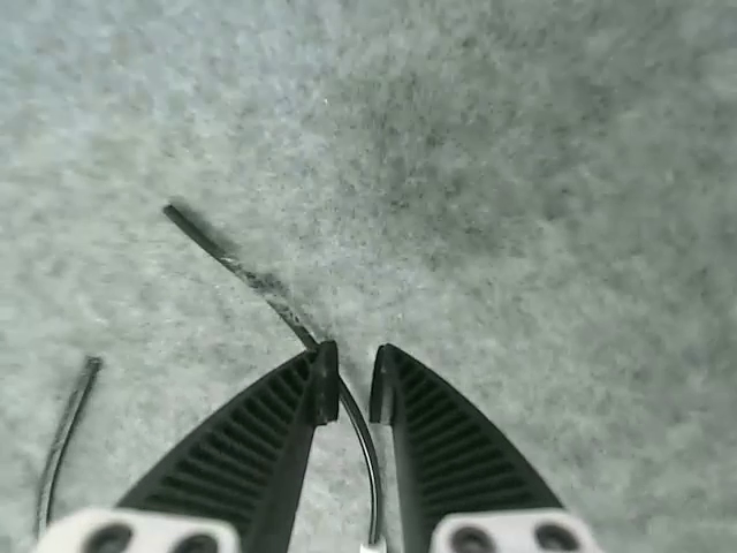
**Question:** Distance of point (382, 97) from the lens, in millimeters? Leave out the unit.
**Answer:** 144

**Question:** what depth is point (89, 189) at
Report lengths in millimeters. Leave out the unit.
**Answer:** 165

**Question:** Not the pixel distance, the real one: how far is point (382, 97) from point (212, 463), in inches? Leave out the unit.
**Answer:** 4.0

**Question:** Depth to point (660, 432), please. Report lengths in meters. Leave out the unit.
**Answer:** 0.157

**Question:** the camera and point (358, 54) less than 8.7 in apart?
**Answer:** yes

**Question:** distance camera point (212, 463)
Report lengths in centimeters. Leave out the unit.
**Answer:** 8.8

